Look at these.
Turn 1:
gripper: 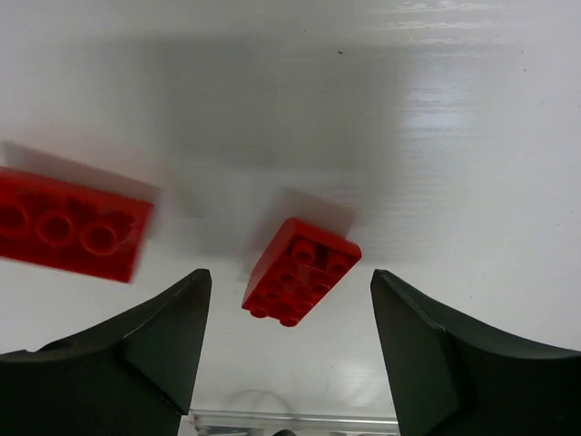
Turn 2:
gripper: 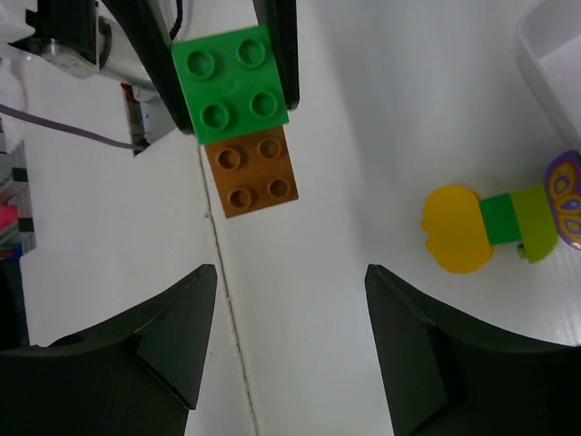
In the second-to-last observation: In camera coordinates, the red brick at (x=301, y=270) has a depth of 156 mm.
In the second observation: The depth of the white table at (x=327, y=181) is 338 mm.
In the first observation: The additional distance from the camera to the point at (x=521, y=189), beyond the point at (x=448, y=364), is 71 mm.
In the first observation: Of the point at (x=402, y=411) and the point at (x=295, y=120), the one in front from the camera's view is the point at (x=402, y=411).
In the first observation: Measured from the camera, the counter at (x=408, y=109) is 123 mm away.
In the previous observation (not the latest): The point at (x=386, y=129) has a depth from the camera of 129 mm.
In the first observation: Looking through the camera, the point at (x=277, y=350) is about 248 mm away.
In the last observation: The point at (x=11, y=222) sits 757 mm from the camera.
